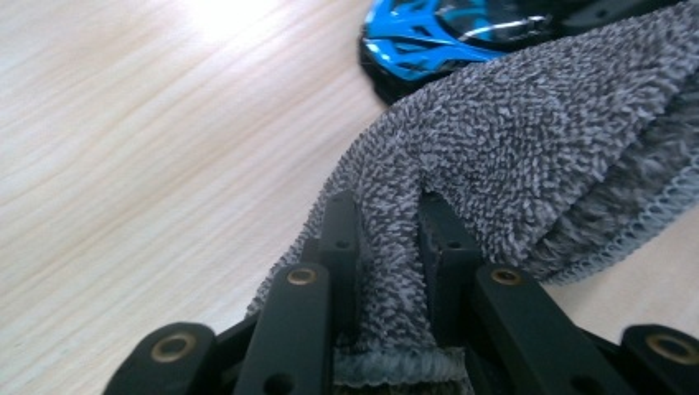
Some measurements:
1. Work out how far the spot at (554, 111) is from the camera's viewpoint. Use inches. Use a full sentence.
The z-distance from the camera to the spot at (554, 111) is 3.0 inches.
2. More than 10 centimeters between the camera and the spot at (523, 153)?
No.
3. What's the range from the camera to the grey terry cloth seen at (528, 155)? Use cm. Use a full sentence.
In this image, the depth of the grey terry cloth seen at (528, 155) is roughly 7.8 centimeters.
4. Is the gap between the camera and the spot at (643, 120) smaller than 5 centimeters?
No.
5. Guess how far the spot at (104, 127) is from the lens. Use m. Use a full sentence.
The spot at (104, 127) appears at a camera distance of 0.160 meters.
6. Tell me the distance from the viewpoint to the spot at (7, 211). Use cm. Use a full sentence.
The camera is separated from the spot at (7, 211) by 14.7 centimeters.
